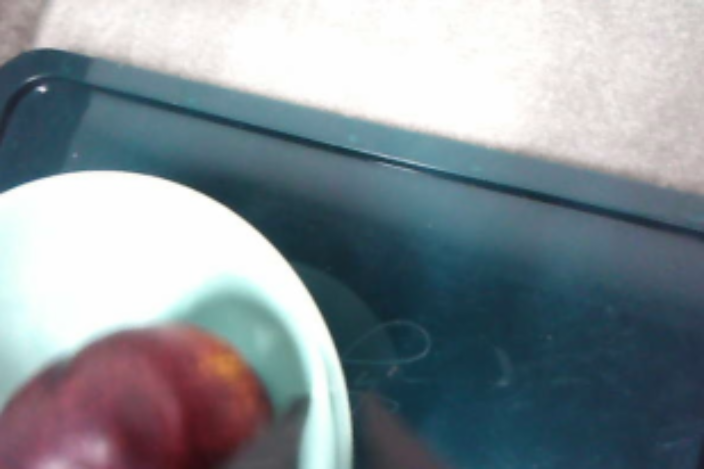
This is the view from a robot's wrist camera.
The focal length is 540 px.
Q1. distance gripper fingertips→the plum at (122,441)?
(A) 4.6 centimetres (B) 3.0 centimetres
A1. A

